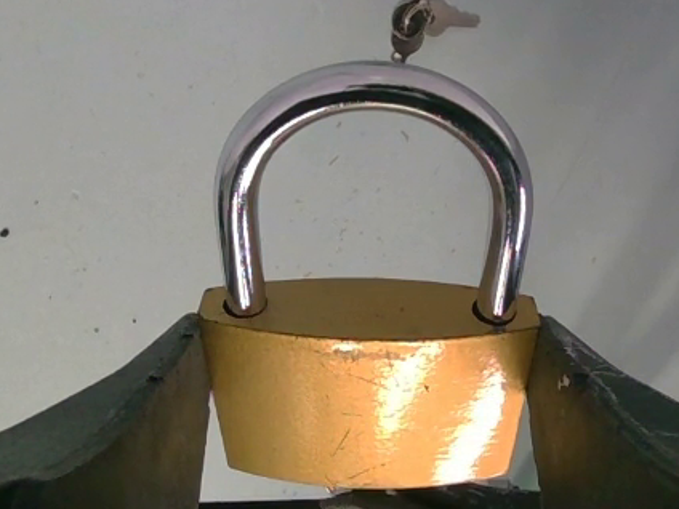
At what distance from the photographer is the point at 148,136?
276 millimetres

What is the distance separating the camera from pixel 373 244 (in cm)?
35.4

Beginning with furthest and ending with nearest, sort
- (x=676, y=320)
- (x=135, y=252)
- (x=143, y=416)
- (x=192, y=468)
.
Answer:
(x=676, y=320) > (x=135, y=252) > (x=192, y=468) > (x=143, y=416)

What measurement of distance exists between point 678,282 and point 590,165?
17.3 cm

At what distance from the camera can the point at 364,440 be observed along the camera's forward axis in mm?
134

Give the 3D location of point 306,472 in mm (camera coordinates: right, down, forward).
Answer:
(-6, 44, 139)

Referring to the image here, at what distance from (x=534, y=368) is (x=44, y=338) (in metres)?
0.24

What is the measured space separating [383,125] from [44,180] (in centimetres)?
14.5

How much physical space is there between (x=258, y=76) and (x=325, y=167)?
56mm

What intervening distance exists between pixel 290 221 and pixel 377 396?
20.2 centimetres

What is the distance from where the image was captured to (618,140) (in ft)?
1.28

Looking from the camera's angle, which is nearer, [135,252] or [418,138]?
[135,252]

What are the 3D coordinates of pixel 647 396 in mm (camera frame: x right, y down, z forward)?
(44, 20, 96)

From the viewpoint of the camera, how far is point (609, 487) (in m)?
0.09

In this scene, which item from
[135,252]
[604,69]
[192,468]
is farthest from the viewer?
[604,69]

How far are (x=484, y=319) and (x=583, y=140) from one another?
281mm

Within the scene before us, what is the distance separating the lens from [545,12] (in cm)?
32.1

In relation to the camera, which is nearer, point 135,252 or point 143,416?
point 143,416

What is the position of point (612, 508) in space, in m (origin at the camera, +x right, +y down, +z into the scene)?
(0.036, 0.033, 0.088)

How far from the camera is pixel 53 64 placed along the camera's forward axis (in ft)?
0.81

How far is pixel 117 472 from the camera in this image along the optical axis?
84 mm

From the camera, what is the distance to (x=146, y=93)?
0.27m

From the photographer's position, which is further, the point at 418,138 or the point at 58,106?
the point at 418,138
